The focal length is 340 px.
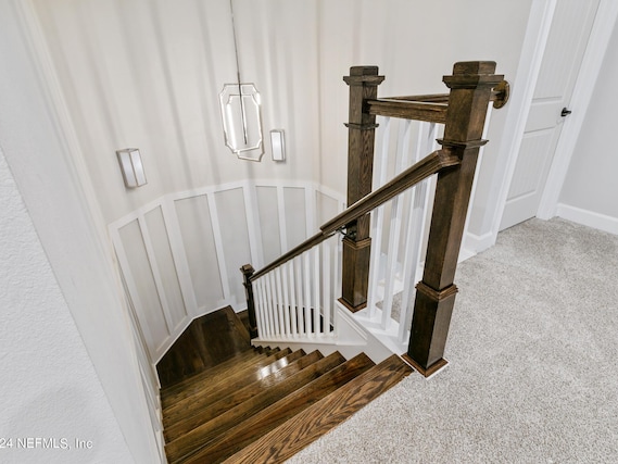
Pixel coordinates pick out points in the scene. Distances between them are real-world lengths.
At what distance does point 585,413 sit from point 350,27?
308cm

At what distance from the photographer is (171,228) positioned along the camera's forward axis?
3.71 metres

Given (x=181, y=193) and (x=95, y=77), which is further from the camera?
(x=181, y=193)

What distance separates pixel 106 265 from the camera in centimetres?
154

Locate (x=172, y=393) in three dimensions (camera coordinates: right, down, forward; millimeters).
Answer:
(-1198, 1420, 2991)

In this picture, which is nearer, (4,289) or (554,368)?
(4,289)

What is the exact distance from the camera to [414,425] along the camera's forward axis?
4.16 feet

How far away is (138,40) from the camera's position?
3.00 m

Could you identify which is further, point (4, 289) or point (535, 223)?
point (535, 223)

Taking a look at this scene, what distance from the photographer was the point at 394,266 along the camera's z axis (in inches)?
60.0

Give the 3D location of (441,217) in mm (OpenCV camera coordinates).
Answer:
(494, -53, 1233)

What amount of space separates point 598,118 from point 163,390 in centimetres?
427

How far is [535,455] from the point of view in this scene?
1.15m

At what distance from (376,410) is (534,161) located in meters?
2.28

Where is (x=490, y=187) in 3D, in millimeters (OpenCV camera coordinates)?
(1236, -303, 2244)

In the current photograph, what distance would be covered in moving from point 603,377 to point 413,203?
1151mm

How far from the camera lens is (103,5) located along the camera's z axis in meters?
2.73

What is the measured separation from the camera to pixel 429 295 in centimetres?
136

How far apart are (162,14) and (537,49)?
3.03 meters

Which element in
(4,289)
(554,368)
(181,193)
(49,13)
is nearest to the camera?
(4,289)

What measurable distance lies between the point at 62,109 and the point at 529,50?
2.79m

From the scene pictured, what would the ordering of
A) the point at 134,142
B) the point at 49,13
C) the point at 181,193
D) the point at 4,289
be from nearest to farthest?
the point at 4,289 → the point at 49,13 → the point at 134,142 → the point at 181,193

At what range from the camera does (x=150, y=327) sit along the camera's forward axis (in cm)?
350
